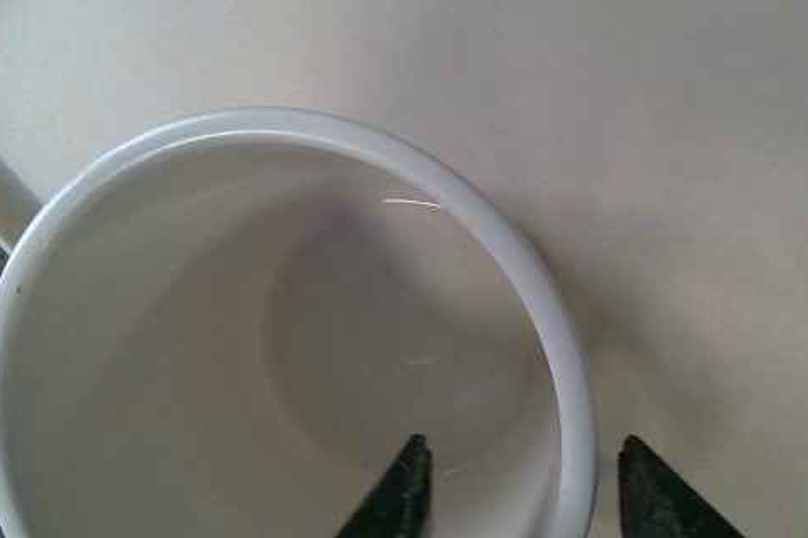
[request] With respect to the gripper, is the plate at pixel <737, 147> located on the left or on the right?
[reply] right
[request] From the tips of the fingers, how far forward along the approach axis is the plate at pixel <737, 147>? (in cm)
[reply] 8.6
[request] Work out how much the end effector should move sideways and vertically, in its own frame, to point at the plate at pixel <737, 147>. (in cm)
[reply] right: 5.8, then up: 2.1
